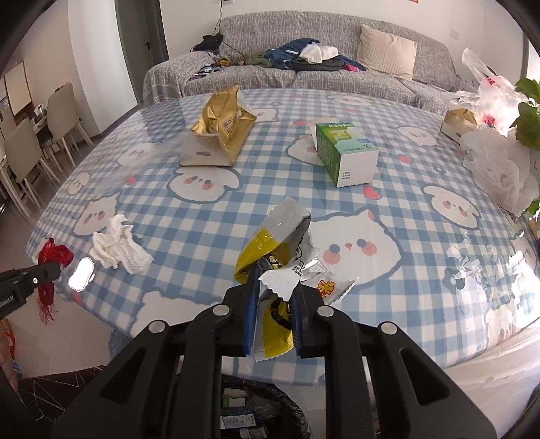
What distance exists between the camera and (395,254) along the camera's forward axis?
0.17m

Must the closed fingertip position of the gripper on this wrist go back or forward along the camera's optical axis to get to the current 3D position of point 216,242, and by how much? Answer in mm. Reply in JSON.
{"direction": "forward", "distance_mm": 61}

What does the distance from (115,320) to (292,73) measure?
3.763 feet

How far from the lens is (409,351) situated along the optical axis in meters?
0.05

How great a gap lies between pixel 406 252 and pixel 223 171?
23.2cm

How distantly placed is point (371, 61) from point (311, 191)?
1.43 m

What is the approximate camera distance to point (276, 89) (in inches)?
19.20

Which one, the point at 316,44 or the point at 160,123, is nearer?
the point at 160,123

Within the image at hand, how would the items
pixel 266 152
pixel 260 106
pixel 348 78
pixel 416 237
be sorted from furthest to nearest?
pixel 348 78
pixel 260 106
pixel 266 152
pixel 416 237

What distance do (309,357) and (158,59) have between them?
4.07 metres

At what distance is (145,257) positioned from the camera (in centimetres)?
17.2

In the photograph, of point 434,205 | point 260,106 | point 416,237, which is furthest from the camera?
point 260,106

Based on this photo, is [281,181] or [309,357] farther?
[281,181]

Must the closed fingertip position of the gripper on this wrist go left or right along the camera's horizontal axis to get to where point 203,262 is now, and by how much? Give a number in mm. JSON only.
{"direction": "left", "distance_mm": 66}

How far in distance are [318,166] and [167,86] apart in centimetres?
116.8

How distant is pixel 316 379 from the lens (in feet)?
0.37

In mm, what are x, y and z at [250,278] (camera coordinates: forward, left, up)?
(102, 13, -29)

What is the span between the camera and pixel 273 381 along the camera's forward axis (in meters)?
0.12

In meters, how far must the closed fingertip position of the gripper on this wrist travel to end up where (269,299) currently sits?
0.03

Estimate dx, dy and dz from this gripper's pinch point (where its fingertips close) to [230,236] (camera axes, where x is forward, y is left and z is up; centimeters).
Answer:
(6.5, 4.3, 2.1)

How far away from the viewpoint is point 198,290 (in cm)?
16.0

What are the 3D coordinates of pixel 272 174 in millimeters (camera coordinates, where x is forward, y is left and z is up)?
(249, 4, 55)

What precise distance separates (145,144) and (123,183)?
123 millimetres

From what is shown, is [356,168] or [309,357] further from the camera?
[356,168]

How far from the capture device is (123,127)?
0.45 meters

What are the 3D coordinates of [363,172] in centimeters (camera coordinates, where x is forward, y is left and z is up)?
(21.4, -9.9, 5.4)

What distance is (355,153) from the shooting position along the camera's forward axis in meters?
0.19
